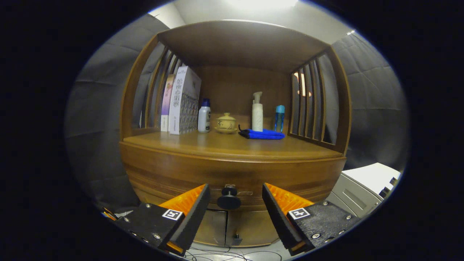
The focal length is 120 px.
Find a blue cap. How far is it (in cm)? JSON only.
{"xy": [206, 103], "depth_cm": 39.1}
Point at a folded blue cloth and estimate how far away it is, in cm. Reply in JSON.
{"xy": [262, 134], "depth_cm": 36.6}
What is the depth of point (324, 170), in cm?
19.0
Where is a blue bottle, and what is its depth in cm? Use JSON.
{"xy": [279, 118], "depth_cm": 43.7}
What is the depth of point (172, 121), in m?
0.313
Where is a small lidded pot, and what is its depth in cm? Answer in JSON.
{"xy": [226, 123], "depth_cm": 40.5}
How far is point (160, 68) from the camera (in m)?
0.268
